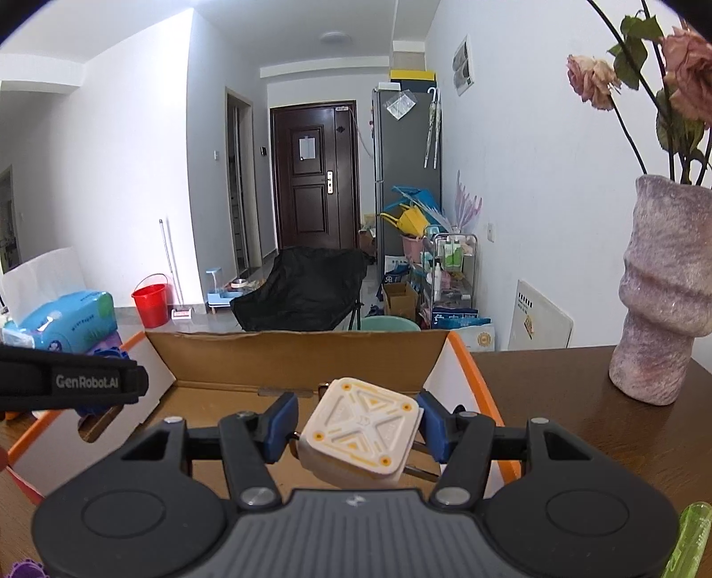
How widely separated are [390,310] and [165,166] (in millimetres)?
2017

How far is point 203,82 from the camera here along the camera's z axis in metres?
2.026

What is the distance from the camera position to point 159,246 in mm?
2282

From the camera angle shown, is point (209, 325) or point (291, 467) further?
point (209, 325)

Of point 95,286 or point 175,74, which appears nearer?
point 175,74

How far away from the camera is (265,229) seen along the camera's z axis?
397.7 cm

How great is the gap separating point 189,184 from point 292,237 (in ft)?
7.398

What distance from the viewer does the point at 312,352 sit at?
0.983ft

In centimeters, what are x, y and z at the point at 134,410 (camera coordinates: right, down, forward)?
(-21.2, 8.5, 25.5)

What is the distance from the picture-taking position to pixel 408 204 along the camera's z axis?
2279mm

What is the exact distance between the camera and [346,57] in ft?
10.303

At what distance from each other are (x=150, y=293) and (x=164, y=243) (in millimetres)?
411

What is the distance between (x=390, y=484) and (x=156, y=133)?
283.6 cm

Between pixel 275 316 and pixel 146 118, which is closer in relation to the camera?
pixel 275 316

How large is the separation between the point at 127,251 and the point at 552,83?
3042mm

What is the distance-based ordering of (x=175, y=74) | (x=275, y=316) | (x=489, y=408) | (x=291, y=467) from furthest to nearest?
1. (x=175, y=74)
2. (x=275, y=316)
3. (x=291, y=467)
4. (x=489, y=408)

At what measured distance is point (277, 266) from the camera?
5.062 ft

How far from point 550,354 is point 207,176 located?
2840 mm

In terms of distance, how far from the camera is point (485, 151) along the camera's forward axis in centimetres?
142.5

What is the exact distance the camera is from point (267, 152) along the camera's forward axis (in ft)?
12.529

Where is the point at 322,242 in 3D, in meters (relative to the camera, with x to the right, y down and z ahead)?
(-0.476, -1.069, 4.375)

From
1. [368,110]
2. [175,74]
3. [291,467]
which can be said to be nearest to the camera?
[291,467]

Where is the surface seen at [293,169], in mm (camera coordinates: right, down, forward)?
(-840, -2004, 3987)
